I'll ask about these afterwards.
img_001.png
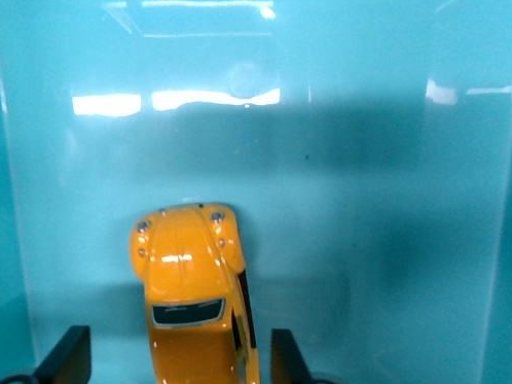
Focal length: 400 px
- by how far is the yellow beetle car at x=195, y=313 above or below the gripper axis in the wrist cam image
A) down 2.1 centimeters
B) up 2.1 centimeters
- B
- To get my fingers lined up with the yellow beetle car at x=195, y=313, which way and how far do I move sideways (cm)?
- Right 0.6 centimeters.
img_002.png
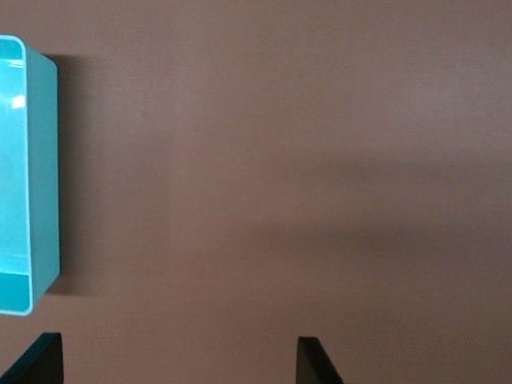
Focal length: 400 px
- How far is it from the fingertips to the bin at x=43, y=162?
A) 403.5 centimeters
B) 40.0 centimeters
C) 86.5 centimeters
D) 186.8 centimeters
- B
